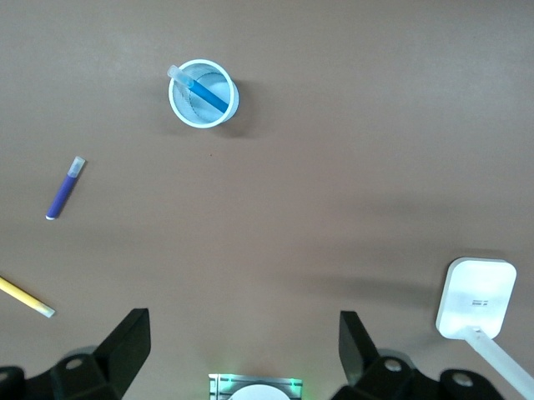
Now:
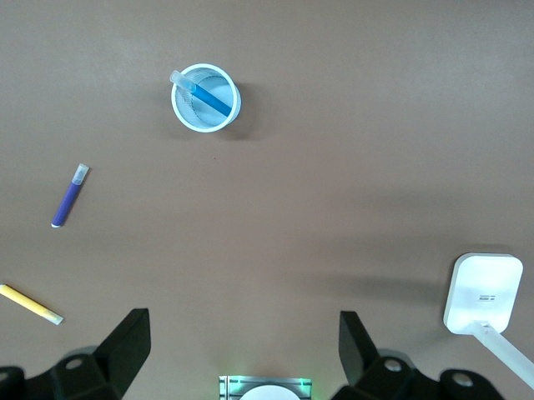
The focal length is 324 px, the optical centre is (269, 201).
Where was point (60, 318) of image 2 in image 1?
[52, 311]
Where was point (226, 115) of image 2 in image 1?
[223, 111]
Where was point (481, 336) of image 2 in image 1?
[472, 341]
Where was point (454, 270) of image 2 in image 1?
[447, 274]
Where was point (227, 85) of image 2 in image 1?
[225, 82]
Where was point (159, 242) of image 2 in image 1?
[154, 237]
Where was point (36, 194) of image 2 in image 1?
[31, 186]
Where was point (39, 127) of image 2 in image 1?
[37, 118]
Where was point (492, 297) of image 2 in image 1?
[485, 303]
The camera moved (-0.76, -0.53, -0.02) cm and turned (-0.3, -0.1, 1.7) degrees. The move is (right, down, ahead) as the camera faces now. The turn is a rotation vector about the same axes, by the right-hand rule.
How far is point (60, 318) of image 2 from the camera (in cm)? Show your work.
Match in image 1: (52, 311)
Lens distortion: small
With the camera's turn undone = (52, 311) rotated by (0.3, 0.1, -1.7) degrees = (57, 315)
Disparity in x = 57 - 60 = -3 px, too small to triangulate
Estimated depth ≈ 64.0 cm
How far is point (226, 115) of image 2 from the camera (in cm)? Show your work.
Match in image 1: (223, 111)
Lens distortion: small
With the camera's turn undone = (223, 111) rotated by (0.3, 0.1, -1.7) degrees = (221, 111)
Disparity in x = 221 - 226 = -5 px, too small to triangulate
Estimated depth ≈ 51.8 cm
